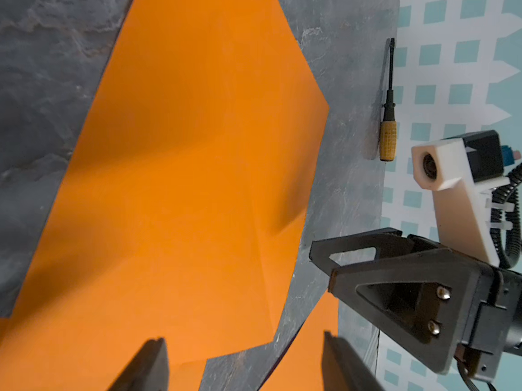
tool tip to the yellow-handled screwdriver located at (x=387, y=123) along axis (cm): 36.8
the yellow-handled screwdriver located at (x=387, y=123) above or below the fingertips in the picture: above
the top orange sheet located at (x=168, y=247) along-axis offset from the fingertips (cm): 4.8
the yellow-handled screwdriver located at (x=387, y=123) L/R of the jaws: right
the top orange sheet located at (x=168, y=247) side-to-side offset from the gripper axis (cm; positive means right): -3.2
